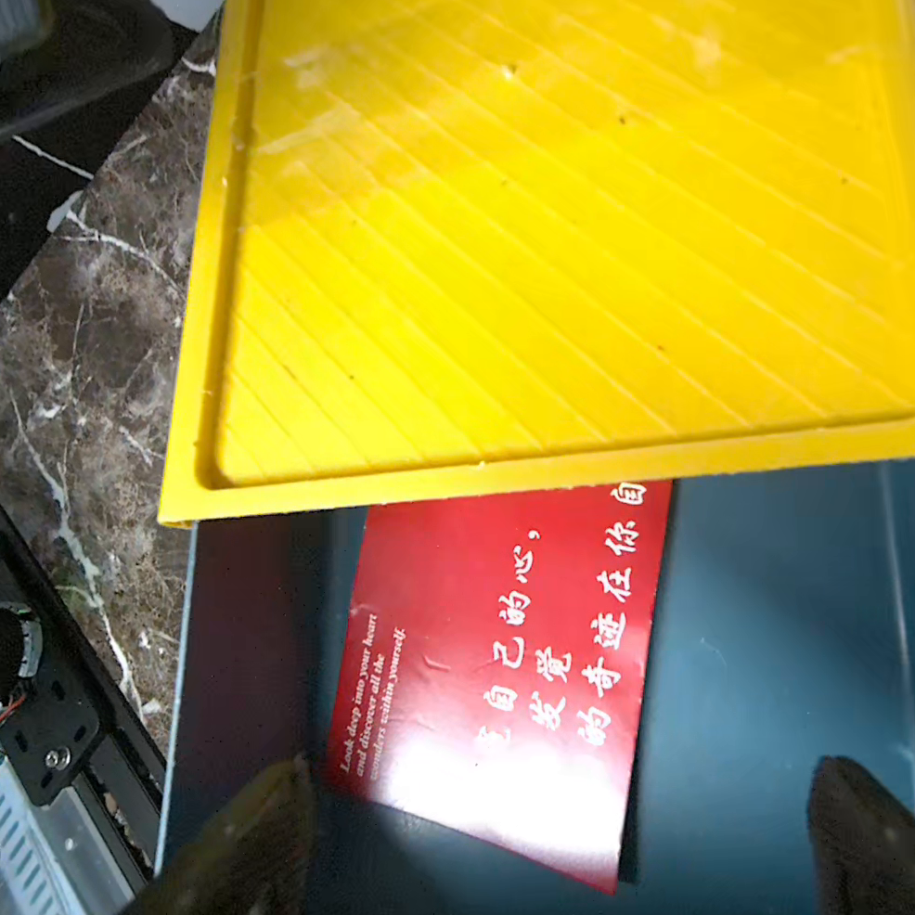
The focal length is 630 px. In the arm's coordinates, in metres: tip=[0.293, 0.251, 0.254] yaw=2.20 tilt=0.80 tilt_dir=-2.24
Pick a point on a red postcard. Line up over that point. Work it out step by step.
Red postcard: at (505, 592)
Spot straight below the gripper: (632, 727)
Error right in the picture: about -0.038 m
Error up in the picture: about 0.034 m
Picture right, in the arm's axes = (cos(yaw), sin(yaw)) = (cos(2.20), sin(2.20)) = (-0.589, 0.808)
Picture up, in the arm's axes = (-sin(yaw), cos(yaw)) = (-0.808, -0.589)
Move = error right * picture right + error up * picture up = -0.038 * (-0.589, 0.808) + 0.034 * (-0.808, -0.589) = (-0.005, -0.051) m
Target = tip + move = (0.293, 0.251) + (-0.005, -0.051) = (0.288, 0.200) m
Distance to move = sqrt((-0.005)^2 + (-0.051)^2) = 0.051 m
Lined up already (within 0.02 m)? 0.051 >= 0.02, so no
